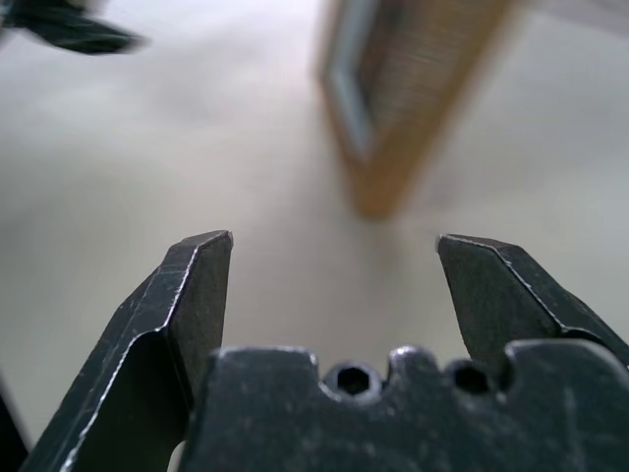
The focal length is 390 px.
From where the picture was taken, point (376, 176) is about 18 cm away.
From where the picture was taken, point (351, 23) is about 22 cm away.
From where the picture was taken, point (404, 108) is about 15 cm away.
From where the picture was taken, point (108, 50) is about 23 cm away.
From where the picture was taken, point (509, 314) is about 7 cm away.
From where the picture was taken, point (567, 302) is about 6 cm away.
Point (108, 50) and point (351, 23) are 15 cm apart.
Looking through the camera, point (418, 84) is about 15 cm away.
